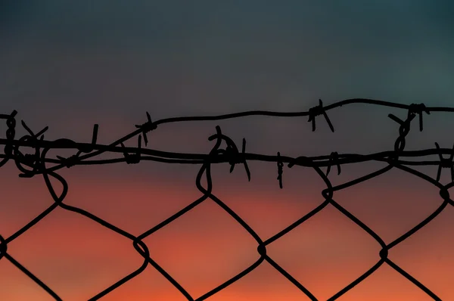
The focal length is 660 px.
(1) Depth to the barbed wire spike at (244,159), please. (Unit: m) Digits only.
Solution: 0.408
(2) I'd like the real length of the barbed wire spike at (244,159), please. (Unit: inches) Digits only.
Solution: 1.1
